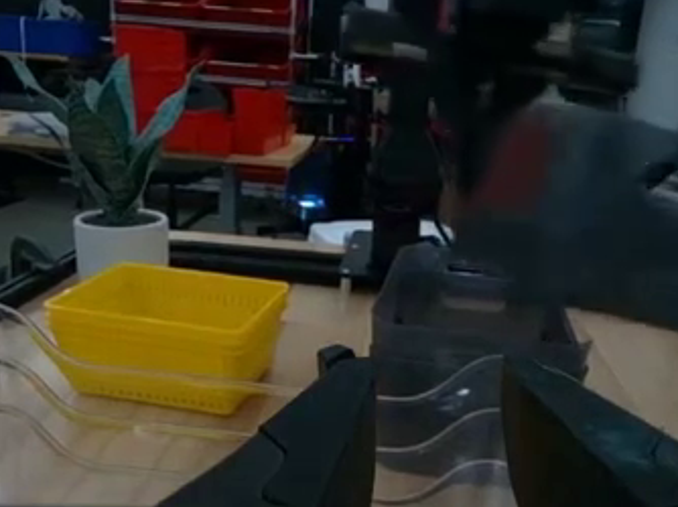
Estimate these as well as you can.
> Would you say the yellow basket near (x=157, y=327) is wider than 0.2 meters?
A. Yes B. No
B.
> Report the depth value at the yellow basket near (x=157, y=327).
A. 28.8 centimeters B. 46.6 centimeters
B.
